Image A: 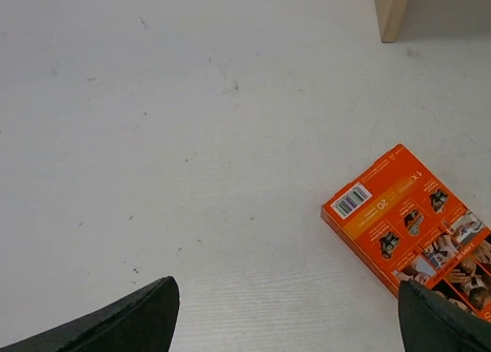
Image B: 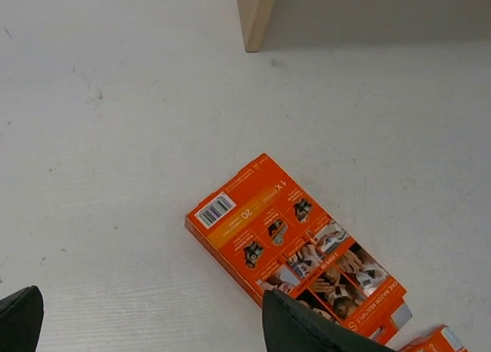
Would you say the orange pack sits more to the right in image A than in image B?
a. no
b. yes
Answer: b. yes
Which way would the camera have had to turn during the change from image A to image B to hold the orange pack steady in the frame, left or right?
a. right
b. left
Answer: b. left
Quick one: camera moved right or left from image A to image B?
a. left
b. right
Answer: b. right
